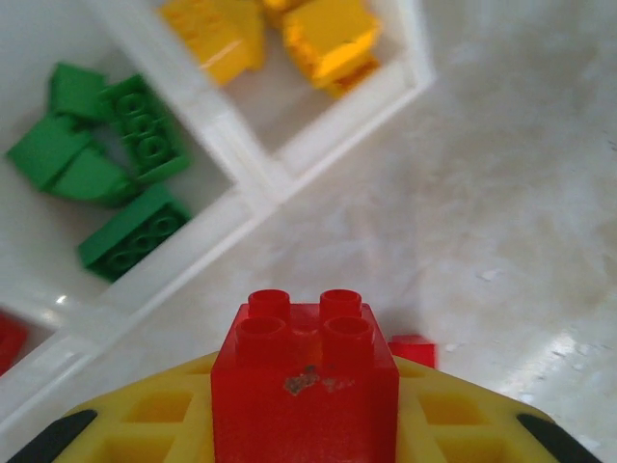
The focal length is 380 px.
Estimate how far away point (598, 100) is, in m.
0.250
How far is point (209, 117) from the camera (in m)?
0.176
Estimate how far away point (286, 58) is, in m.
0.259
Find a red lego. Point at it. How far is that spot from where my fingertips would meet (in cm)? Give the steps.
Where the fingertips would meet: at (305, 373), depth ≈ 9.4 cm
Red lego: at (305, 366), depth ≈ 6.8 cm
Forward = object depth - fingertip depth = 6.8 - 9.4 = -2.6 cm
Right of the fingertips ≈ 0.0 cm
Down from the fingertips ≈ -1.1 cm
Total distance = √(forward² + right² + down²) = √((-2.6)² + 0.0² + (-1.1)²) = 2.8 cm
